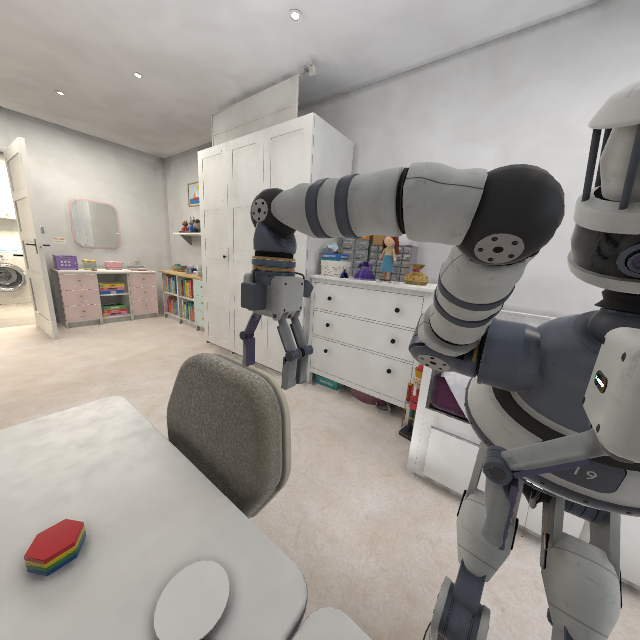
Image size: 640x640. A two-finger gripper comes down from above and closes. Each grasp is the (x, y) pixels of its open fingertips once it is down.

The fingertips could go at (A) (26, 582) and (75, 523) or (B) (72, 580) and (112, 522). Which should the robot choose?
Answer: A

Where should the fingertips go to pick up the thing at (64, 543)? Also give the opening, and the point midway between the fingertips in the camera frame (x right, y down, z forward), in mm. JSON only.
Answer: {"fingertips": [[14, 575], [95, 527]], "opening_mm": 82, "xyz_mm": [-370, 325, 369]}

